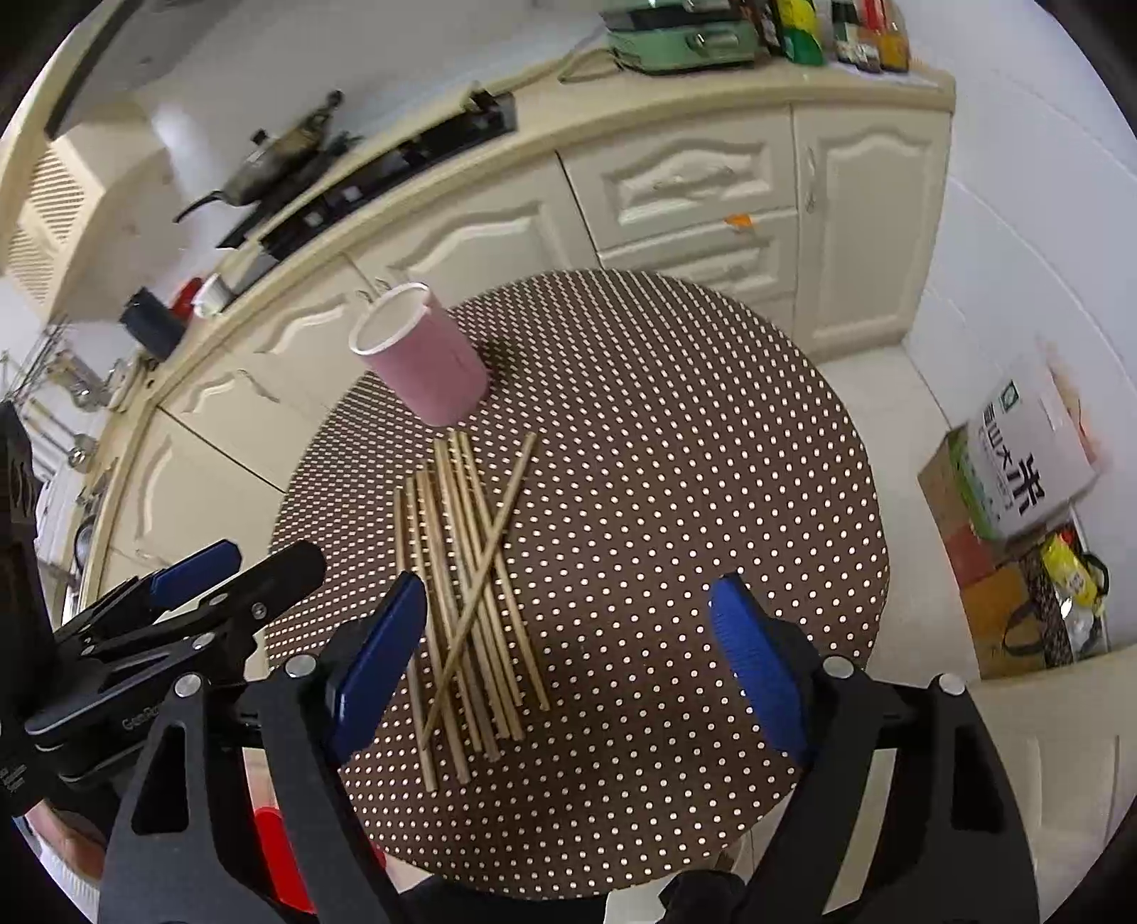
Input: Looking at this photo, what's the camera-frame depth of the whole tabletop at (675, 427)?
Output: Maybe 30.5 cm.
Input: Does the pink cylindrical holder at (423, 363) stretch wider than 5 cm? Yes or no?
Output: yes
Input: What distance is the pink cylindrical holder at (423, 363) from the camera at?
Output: That's 32.3 cm.
